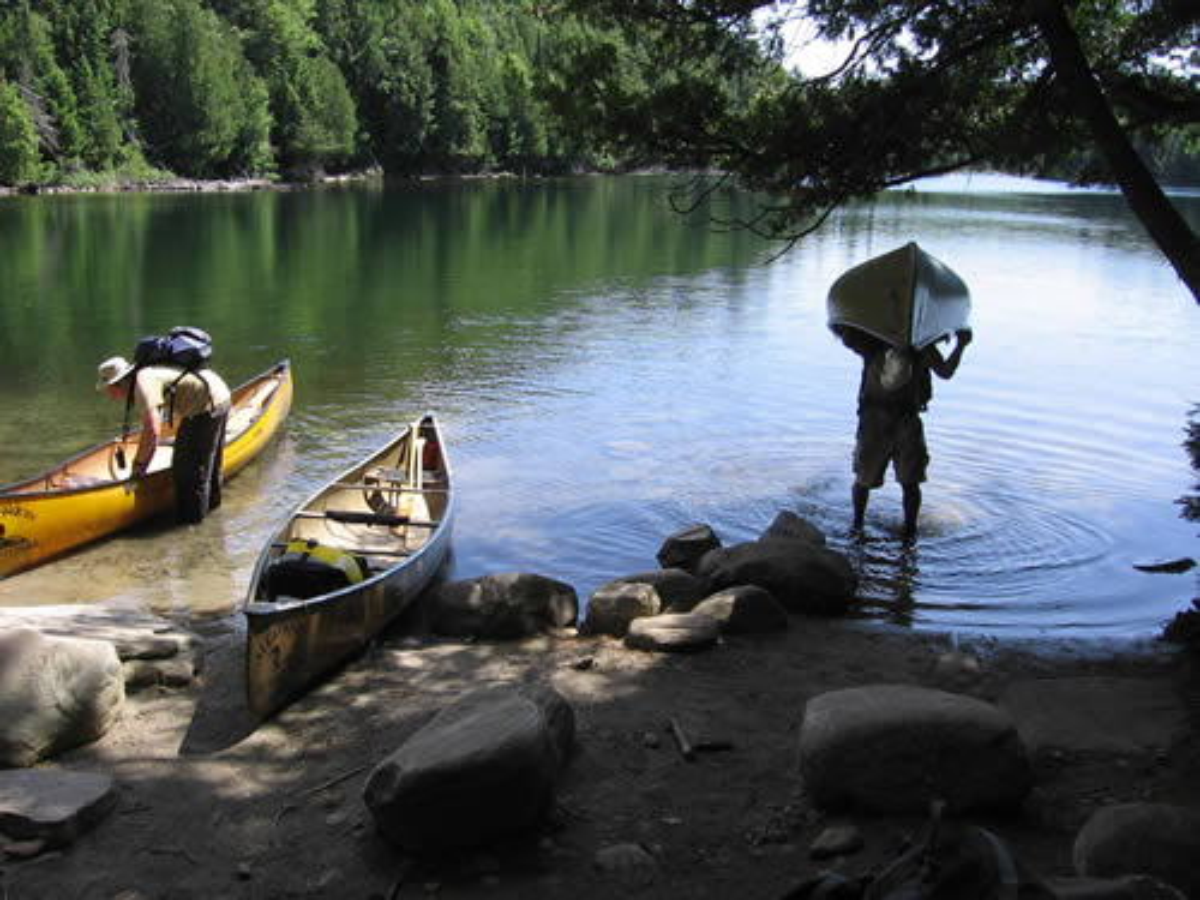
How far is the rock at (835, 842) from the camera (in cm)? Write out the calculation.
Edge pixels: (808, 849), (862, 837)
True size ≈ 20.7 cm
Size in pixels = sqrt((862 - 808)^2 + (849 - 837)^2) = 55 px
Focal length ≈ 1130 px
Depth = focal length * true size / size in pixels = 1130 * 20.7 / 55 = 425.3 cm
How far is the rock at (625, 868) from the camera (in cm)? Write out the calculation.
Edge pixels: (594, 864), (657, 864)
True size ≈ 24.1 cm
Size in pixels = 657 - 594 = 63 px
Depth = focal length * true size / size in pixels = 1130 * 24.1 / 63 = 432.3 cm
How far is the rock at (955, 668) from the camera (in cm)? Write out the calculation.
Edge pixels: (934, 668), (982, 668)
True size ≈ 27.9 cm
Size in pixels = 982 - 934 = 48 px
Depth = focal length * true size / size in pixels = 1130 * 27.9 / 48 = 656.8 cm
